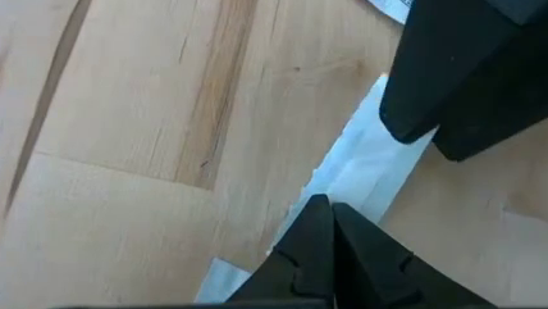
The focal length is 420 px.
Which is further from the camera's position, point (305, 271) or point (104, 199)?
point (104, 199)

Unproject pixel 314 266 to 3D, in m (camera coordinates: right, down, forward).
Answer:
(0.007, 0.019, 0.070)

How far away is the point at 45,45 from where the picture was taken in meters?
0.105

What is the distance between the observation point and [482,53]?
7.3cm

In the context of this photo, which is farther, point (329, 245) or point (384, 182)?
point (384, 182)

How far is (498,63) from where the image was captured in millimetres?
74

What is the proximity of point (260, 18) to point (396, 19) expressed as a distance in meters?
0.043

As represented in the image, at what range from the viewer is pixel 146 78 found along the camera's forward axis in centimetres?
10.8

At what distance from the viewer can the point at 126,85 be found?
10.6cm

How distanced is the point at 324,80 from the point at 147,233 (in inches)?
2.44

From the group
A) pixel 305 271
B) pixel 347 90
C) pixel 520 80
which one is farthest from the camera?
pixel 347 90

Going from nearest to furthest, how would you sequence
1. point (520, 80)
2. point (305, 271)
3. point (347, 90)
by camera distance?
point (305, 271), point (520, 80), point (347, 90)

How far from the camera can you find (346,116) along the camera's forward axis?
116 millimetres

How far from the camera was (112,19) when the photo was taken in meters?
0.110

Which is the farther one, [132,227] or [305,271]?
[132,227]

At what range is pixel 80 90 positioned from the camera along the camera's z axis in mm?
104

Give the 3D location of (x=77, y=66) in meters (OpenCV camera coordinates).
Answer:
(-0.049, -0.022, 0.105)

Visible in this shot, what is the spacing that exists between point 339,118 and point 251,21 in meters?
0.037

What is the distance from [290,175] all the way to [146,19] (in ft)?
0.184

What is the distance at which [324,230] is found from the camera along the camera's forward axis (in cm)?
8.7

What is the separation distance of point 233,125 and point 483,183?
0.247 feet

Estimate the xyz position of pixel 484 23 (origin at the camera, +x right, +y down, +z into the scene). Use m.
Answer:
(0.038, -0.023, 0.072)
